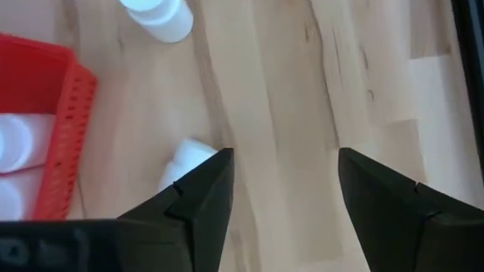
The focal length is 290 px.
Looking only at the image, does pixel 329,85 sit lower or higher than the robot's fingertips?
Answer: higher
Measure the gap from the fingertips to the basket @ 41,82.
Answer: 24.8 centimeters
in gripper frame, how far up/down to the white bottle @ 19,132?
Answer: down by 2.2 centimeters
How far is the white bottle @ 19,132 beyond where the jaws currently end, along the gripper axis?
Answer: 7.6 centimeters
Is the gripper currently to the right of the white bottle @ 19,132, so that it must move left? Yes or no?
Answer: yes
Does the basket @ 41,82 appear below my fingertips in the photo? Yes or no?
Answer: no
